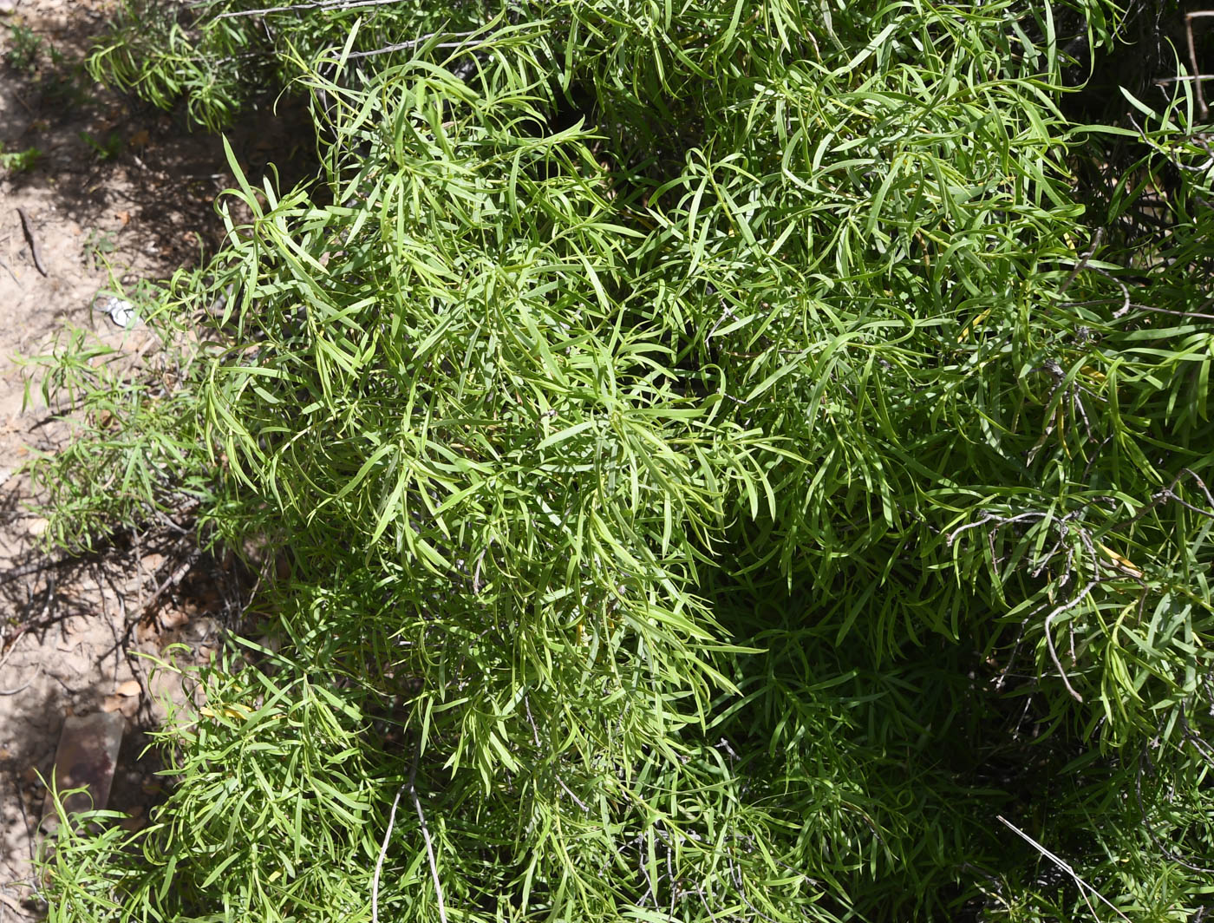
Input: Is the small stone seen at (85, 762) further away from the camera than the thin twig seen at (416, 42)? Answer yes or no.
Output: yes
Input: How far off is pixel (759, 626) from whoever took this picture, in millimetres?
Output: 1117
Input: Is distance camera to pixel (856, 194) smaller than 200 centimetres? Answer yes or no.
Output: yes
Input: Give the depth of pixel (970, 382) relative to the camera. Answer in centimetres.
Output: 97.5
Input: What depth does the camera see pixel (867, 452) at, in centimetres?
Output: 97.9
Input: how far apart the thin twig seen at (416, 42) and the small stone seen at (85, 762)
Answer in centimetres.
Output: 80.4
